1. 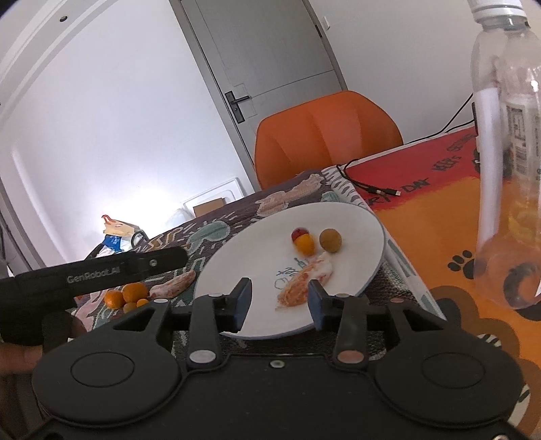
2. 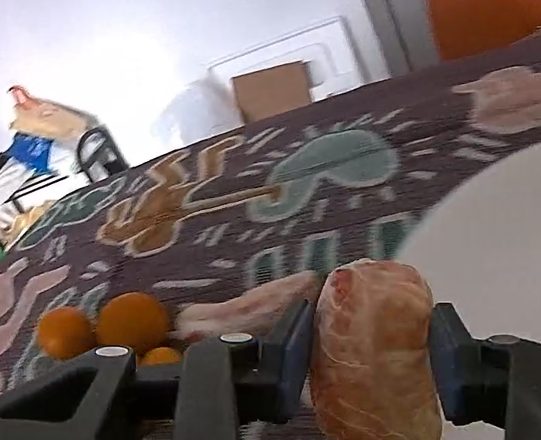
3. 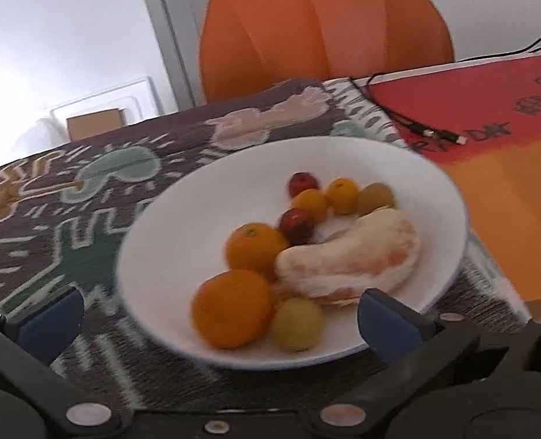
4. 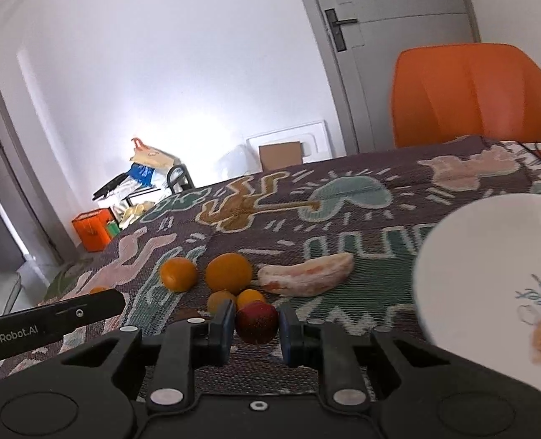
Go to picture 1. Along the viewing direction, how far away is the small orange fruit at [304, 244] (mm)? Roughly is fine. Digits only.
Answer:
283
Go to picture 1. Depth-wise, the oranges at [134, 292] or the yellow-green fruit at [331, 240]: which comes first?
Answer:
yellow-green fruit
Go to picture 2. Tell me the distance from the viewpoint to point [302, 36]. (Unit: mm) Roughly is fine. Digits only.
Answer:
1669
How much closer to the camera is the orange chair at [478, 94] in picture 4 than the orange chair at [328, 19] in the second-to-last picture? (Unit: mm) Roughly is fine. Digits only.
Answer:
179
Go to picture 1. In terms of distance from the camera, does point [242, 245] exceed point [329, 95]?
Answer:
no
